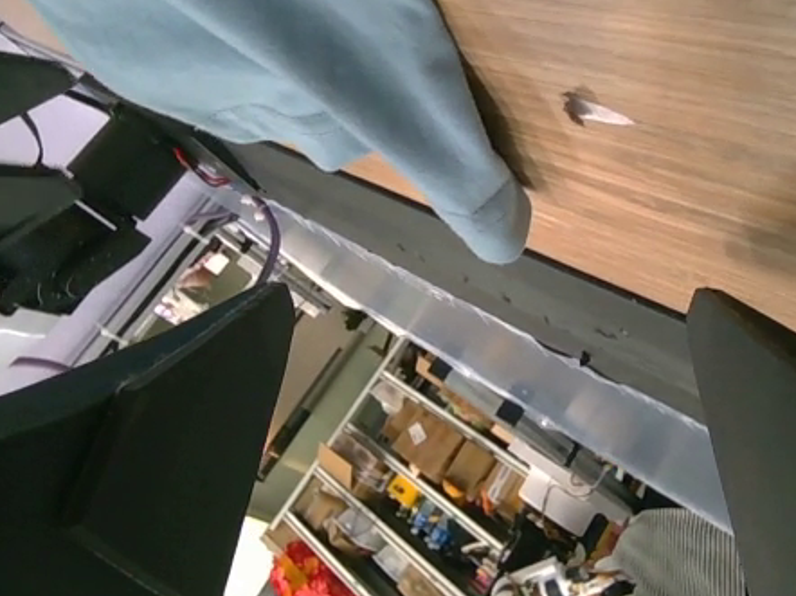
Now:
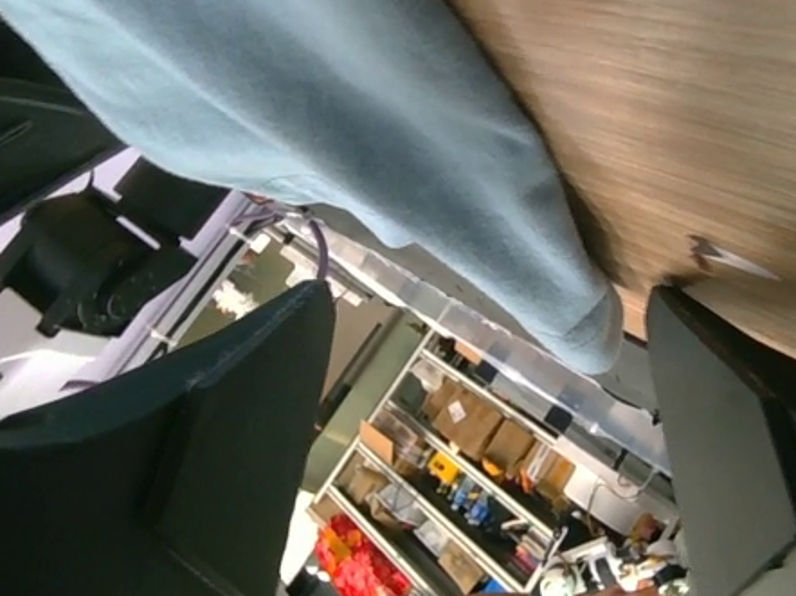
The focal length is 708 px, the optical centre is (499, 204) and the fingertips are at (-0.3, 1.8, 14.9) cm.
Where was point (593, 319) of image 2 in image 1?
[497, 202]
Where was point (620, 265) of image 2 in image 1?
[523, 159]
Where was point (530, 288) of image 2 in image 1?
[438, 165]
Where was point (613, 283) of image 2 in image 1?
[520, 182]
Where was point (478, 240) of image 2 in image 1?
[391, 118]
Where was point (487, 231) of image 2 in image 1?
[399, 111]
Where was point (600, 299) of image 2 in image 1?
[503, 183]
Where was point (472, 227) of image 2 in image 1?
[386, 107]
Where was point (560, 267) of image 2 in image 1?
[463, 142]
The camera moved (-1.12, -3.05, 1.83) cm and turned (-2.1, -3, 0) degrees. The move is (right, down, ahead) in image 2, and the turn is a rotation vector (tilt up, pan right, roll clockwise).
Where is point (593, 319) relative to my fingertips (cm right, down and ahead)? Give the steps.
Same point in image 1: (497, 202)
Lens distortion: small
With the camera's turn undone = (497, 202) rotated by (2.1, 3, 0) degrees = (534, 176)
Parallax in y = 176 - 319 = -143 px
Pixels from centre = 176 - 204 = -28 px
Depth = (focal length * move down - pixels from centre * move ahead) / parallax = (708 * (-3.05) - (-28) * 1.83) / (-143) = (-2159.4 - (-51.24)) / (-143) = -2108.16 / (-143) = 14.7 cm
Right of the camera = (x - centre x) * depth / focal length = (593 - 499) * 14.7 / 708 = 2.0 cm
Down from the camera = (y - centre y) * depth / focal length = (319 - 204) * 14.7 / 708 = 2.4 cm
From the fingertips = (right, down, depth) - fingertips = (2.0, 2.4, 14.7) - (-0.3, 1.8, 14.9) = (2.3, 0.6, -0.2) cm
Between the fingers? maybe
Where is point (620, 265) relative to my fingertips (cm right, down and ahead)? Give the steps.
Same point in image 1: (523, 159)
Lens distortion: small
With the camera's turn undone = (523, 159) rotated by (2.1, 3, 0) degrees = (560, 133)
Parallax in y = 133 - 265 = -132 px
Pixels from centre = 133 - 204 = -71 px
Depth = (focal length * move down - pixels from centre * move ahead) / parallax = (708 * (-3.05) - (-71) * 1.83) / (-132) = (-2159.4 - (-129.93)) / (-132) = -2029.47 / (-132) = 15.4 cm
Right of the camera = (x - centre x) * depth / focal length = (620 - 499) * 15.4 / 708 = 2.6 cm
Down from the camera = (y - centre y) * depth / focal length = (265 - 204) * 15.4 / 708 = 1.3 cm
From the fingertips = (right, down, depth) - fingertips = (2.6, 1.3, 15.4) - (-0.3, 1.8, 14.9) = (2.9, -0.5, 0.5) cm
Between the fingers? maybe
